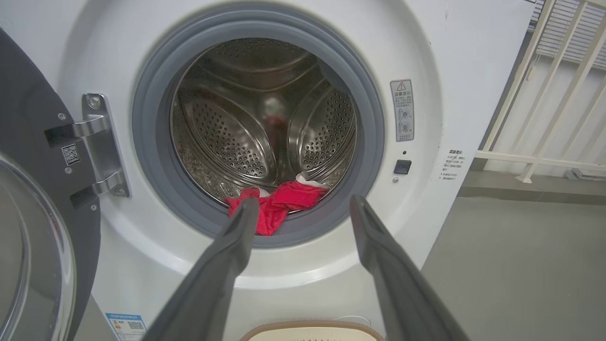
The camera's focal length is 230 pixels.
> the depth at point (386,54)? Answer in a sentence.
Along the camera's viewing axis, point (386,54) is 0.276 metres out.
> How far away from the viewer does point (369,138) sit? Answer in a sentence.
From the look of it, point (369,138) is 0.324 metres from the camera.
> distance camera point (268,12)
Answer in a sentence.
Seen from the camera, point (268,12) lies at a depth of 0.246 metres.
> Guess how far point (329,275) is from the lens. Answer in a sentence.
Point (329,275) is at a depth of 0.424 metres.
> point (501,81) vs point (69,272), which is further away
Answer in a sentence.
Between point (501,81) and point (69,272), the one lying at greater depth is point (501,81).
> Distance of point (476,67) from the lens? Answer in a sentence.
Measured from the camera, point (476,67) is 0.274 metres away.
